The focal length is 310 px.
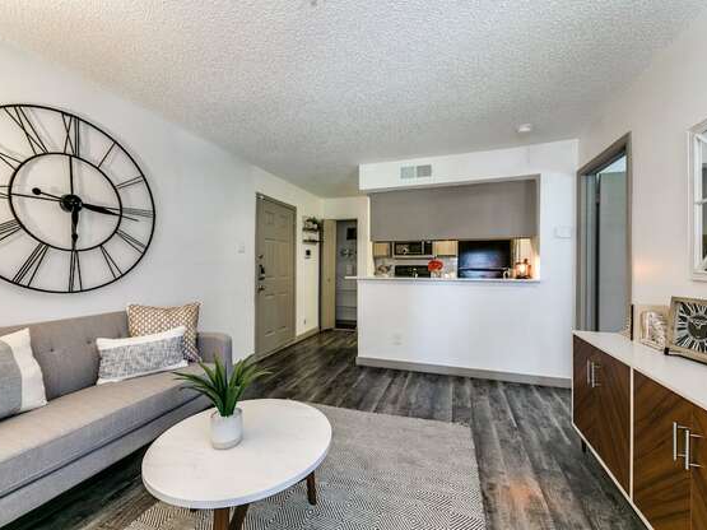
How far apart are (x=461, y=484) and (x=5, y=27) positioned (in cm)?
353

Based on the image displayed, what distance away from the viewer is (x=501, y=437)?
7.12 feet

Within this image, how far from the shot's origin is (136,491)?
1673 mm

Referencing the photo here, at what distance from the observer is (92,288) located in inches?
87.0

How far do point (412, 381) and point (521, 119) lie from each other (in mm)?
2701

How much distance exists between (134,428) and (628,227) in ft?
10.9

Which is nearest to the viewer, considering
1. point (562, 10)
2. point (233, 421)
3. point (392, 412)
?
point (233, 421)

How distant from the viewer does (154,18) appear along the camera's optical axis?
1601 millimetres

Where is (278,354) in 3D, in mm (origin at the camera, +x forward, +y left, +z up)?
(4295, 1042, -1247)

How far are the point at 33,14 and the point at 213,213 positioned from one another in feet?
6.10

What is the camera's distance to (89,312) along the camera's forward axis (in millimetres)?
2201

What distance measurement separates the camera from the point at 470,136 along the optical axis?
9.93 feet

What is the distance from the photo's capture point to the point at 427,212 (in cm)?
379

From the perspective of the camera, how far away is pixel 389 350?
12.3 feet

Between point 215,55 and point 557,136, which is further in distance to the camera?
point 557,136

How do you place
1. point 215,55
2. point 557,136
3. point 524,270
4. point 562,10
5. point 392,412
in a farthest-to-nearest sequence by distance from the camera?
point 524,270 > point 557,136 > point 392,412 > point 215,55 > point 562,10

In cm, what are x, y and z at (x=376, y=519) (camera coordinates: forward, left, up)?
(146, -11, -120)

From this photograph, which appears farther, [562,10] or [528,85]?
[528,85]

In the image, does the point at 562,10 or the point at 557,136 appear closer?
the point at 562,10

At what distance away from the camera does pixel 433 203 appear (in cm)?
377

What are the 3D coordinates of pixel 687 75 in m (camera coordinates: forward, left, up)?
(1.62, -1.75, 0.99)

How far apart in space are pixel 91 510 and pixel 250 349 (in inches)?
89.4

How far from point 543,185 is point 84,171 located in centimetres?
397
